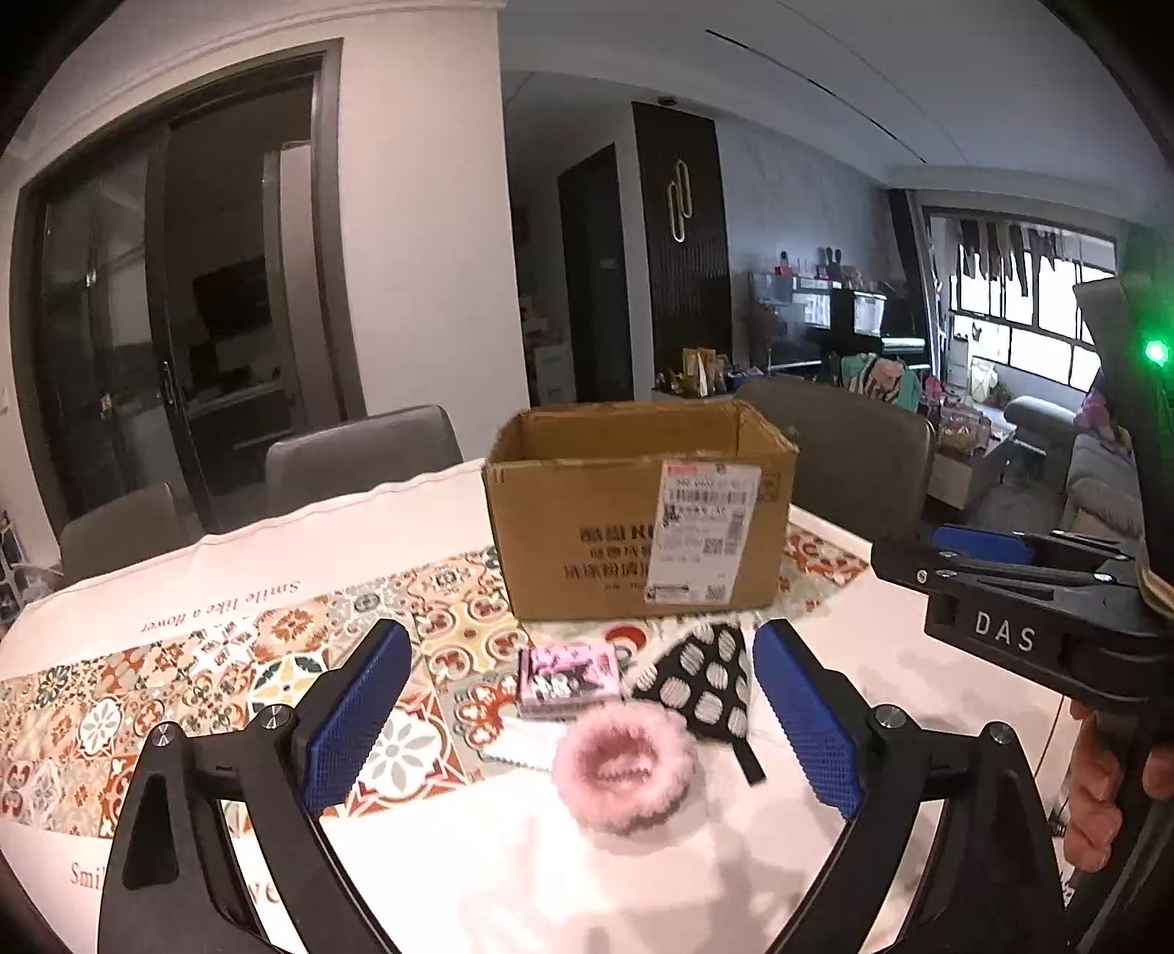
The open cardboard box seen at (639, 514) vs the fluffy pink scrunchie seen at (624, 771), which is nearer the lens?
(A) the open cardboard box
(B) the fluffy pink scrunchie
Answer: B
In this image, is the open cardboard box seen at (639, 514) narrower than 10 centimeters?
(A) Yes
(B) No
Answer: B
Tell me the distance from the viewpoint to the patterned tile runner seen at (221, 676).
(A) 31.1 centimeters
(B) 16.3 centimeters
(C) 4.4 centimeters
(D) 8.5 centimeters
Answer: A
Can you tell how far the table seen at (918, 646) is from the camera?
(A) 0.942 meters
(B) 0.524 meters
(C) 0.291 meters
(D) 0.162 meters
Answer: C
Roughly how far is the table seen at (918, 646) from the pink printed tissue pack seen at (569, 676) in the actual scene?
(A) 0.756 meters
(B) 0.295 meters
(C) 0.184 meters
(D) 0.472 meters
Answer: B
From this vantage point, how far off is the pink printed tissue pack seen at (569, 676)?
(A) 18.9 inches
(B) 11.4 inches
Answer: B
